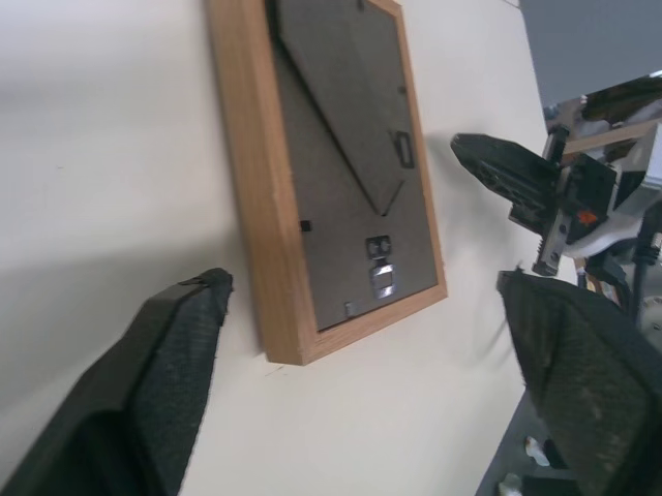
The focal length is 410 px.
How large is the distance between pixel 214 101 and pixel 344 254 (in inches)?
2.64

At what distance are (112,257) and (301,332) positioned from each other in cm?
5.5

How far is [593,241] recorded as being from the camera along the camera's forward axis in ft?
0.795

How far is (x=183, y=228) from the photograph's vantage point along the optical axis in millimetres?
120

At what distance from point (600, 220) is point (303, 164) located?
0.197m

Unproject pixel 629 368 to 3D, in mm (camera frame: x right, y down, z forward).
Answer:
(44, 18, 59)

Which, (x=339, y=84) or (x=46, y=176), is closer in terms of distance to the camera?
(x=46, y=176)

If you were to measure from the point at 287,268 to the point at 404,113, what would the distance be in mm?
109

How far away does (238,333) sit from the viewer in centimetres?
13.1

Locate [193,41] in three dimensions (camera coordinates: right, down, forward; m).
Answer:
(-0.044, -0.067, 0.130)

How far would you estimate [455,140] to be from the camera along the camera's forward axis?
0.241m

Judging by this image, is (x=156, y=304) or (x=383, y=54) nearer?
(x=156, y=304)

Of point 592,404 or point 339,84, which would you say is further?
point 339,84

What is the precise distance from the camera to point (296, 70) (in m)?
0.132

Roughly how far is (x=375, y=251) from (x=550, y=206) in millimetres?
149

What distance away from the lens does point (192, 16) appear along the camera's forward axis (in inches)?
5.15

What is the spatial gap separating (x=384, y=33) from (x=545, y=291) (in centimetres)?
14.9

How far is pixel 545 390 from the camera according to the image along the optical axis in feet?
0.259

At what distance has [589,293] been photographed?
77mm

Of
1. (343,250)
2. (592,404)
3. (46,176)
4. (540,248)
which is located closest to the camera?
(592,404)

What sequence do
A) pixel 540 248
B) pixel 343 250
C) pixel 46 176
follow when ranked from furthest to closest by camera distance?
pixel 540 248 → pixel 343 250 → pixel 46 176

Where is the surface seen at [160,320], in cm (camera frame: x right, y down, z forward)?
(-2.9, 1.2, 7.0)

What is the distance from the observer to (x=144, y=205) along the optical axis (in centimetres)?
11.2
